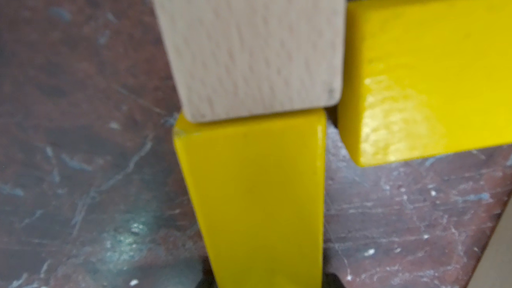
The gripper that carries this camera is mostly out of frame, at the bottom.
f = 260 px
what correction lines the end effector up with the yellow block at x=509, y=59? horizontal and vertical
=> Right by 43 mm and up by 79 mm
